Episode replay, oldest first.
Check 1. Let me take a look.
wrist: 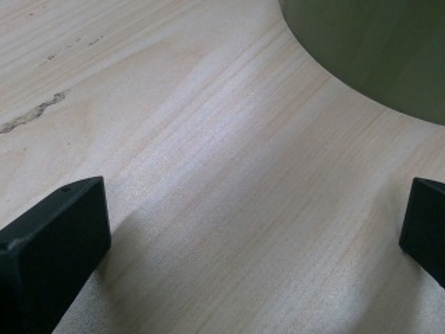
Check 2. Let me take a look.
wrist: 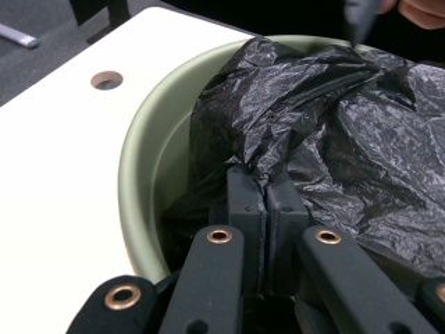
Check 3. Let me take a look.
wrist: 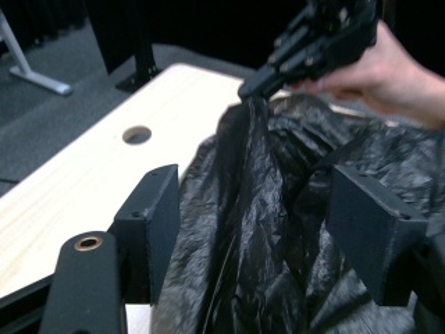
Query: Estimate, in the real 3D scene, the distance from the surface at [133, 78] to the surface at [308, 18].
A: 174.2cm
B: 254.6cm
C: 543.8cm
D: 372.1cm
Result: A
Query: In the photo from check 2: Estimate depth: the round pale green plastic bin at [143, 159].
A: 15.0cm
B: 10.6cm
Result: A
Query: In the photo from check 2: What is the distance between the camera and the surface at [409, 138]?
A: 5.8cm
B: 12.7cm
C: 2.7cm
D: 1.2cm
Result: B
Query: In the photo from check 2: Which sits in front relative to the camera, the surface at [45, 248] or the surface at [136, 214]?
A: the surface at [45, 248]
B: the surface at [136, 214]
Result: B
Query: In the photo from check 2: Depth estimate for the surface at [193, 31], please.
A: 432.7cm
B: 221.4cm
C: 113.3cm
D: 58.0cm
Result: D
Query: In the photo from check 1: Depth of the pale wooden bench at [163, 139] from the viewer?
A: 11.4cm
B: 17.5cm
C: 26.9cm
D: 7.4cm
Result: A
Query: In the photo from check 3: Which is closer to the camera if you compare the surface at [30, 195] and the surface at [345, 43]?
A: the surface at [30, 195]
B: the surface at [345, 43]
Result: B
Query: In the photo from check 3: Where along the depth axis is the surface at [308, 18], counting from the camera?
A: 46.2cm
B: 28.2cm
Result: B
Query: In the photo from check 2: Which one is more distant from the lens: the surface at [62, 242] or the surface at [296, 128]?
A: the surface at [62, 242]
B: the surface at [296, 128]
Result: A
